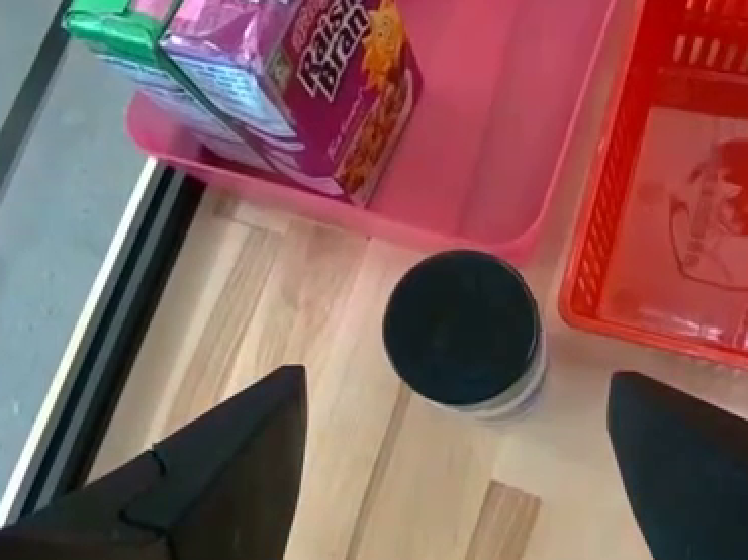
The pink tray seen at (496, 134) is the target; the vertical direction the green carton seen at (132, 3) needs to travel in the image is down.
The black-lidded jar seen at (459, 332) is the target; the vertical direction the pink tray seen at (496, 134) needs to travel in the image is down.
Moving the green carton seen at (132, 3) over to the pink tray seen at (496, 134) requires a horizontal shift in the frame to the right.
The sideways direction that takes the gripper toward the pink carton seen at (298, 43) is left.
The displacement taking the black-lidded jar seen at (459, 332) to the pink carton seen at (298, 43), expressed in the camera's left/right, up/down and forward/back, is 5 cm to the left, 9 cm up and 4 cm forward.
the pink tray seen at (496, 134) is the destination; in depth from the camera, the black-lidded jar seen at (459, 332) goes farther
